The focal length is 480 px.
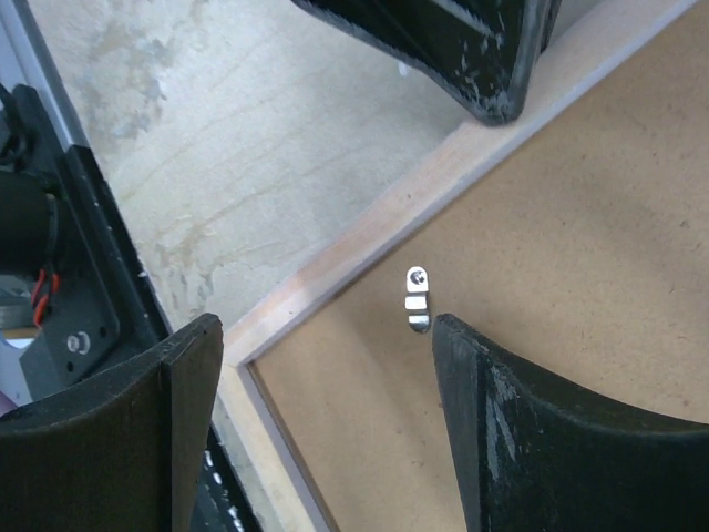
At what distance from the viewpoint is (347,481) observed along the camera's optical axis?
0.609 ft

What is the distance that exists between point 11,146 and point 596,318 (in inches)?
13.78

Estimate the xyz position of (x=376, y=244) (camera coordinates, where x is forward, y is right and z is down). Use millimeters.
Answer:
(170, 7, -7)

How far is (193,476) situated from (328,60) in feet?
0.55

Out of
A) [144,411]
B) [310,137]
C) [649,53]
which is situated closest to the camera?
[144,411]

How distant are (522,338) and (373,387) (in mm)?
58

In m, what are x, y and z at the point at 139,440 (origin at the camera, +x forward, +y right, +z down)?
(0.083, -0.039, 0.031)

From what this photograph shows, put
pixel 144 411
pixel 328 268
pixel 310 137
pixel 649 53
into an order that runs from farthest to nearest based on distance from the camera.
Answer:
1. pixel 310 137
2. pixel 328 268
3. pixel 649 53
4. pixel 144 411

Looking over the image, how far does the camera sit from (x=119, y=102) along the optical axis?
0.28 metres

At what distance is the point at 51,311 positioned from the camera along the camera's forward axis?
0.935ft

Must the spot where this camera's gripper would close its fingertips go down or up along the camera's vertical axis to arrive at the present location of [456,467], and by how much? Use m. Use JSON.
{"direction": "down", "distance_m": 0.034}

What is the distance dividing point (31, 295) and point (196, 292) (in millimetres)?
136

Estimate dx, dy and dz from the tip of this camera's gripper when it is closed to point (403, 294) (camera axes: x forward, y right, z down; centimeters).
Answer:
(2.6, 2.6, -0.7)

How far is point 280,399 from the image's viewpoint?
0.663 feet

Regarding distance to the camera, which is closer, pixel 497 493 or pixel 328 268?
pixel 497 493

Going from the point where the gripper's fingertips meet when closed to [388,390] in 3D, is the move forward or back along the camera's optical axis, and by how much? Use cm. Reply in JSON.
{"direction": "forward", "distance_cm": 2.9}

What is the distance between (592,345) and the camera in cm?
14.5

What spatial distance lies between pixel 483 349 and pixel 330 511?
0.387ft

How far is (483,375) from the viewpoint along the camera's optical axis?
0.10m

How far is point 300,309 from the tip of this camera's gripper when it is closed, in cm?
4.0

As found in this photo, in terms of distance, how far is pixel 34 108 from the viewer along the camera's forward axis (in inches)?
12.00

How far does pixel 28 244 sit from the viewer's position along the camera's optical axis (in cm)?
26.5

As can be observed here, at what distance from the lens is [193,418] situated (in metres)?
0.12

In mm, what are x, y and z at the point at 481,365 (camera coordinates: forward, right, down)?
(103, 27, 21)

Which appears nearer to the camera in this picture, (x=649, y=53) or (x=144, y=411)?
(x=144, y=411)

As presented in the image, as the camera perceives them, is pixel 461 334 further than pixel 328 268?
No
